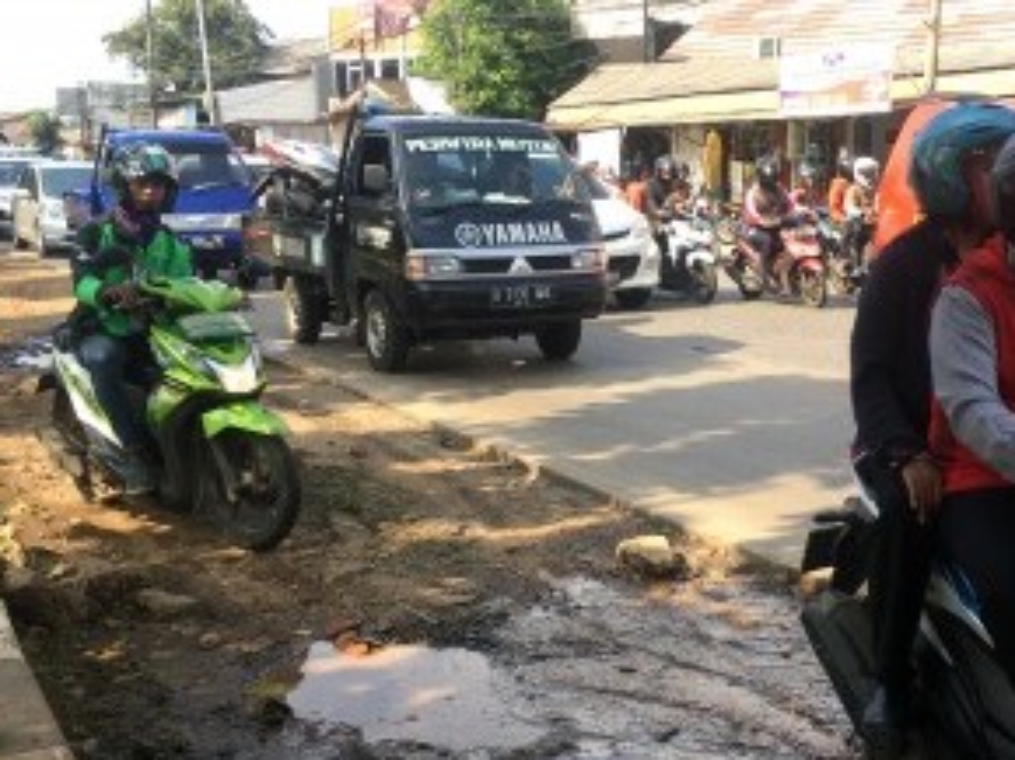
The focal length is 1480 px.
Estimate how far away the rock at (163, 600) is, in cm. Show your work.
Edges: (135, 594), (196, 608)
Actual size ≈ 23.5 cm
Size in pixels = √((196 − 135)² + (608 − 594)²) = 63 px
Depth = focal length × actual size / size in pixels = 1480 × 23.5 / 63 = 552.1 cm
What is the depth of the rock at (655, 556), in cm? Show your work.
Edges: (614, 556), (685, 556)
Actual size ≈ 29.3 cm
Size in pixels = 685 − 614 = 71 px
Depth = focal length × actual size / size in pixels = 1480 × 29.3 / 71 = 610.8 cm
